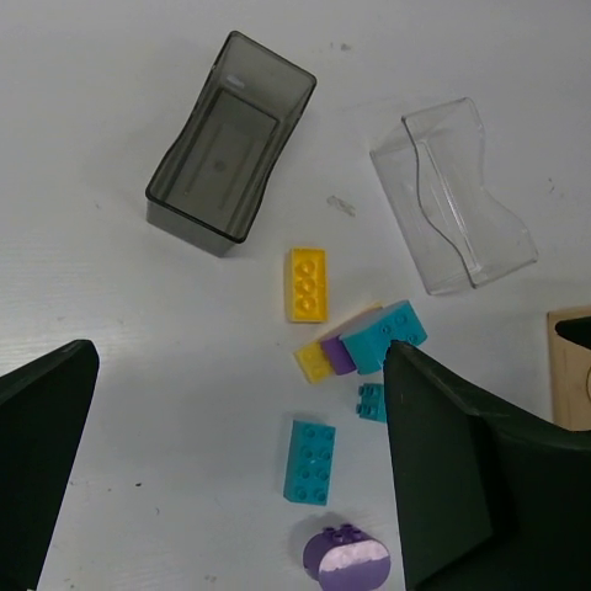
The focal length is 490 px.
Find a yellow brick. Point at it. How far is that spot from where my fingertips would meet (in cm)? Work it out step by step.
Where the fingertips would meet: at (224, 354), depth ~ 14.9 cm
Yellow brick: at (305, 264), depth ~ 41.6 cm
Ahead = object depth - fingertip depth = 41.6 - 14.9 = 26.7 cm
Right of the fingertips ~ 5.9 cm
Down from the fingertips ~ -4.8 cm
Straight-line distance = sqrt(ahead**2 + right**2 + down**2) = sqrt(26.7**2 + 5.9**2 + (-4.8)**2) = 27.8 cm
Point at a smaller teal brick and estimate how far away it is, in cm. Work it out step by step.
Location: (308, 474)
Opposite edges: (304, 502), (315, 424)
Size in pixels = sqrt((315 - 304)**2 + (502 - 424)**2) = 79 px
Physical size ~ 6.1 cm
Depth = focal length * physical size / size in pixels = 490 * 6.1 / 79 = 37.8 cm
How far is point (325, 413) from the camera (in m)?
0.420
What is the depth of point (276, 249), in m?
0.431
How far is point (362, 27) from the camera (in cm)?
49.1
